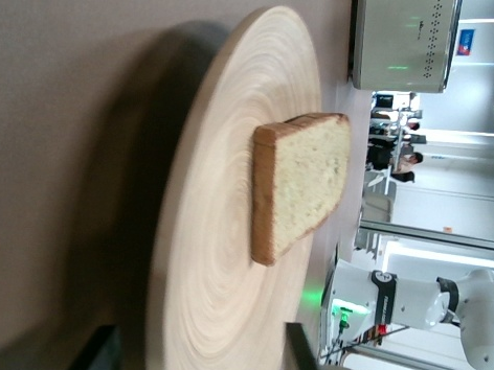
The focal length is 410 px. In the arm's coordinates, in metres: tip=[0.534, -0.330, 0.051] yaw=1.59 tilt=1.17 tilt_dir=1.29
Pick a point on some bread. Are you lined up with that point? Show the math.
Bread: pixel (300, 153)
Where the gripper would land if lowered straight down: (92, 307)
Gap right in the picture ≈ 0.190 m
Gap up in the picture ≈ 0.027 m
Picture right, in the arm's axes = (cos(yaw), sin(yaw)) = (cos(1.59), sin(1.59)) = (-0.019, 1.000)
Picture up, in the arm's axes = (-sin(yaw), cos(yaw)) = (-1.000, -0.019)
Move = gap right × picture right + gap up × picture up = 0.190 × (-0.019, 1.000) + 0.027 × (-1.000, -0.019) = (-0.031, 0.189) m
Goal = tip + move = (0.534, -0.330) + (-0.031, 0.189) = (0.503, -0.141) m
Distance to move = √((-0.031)² + 0.189²) = 0.192 m
Lined up (within 0.02 m)? 0.192 ≥ 0.02, so no
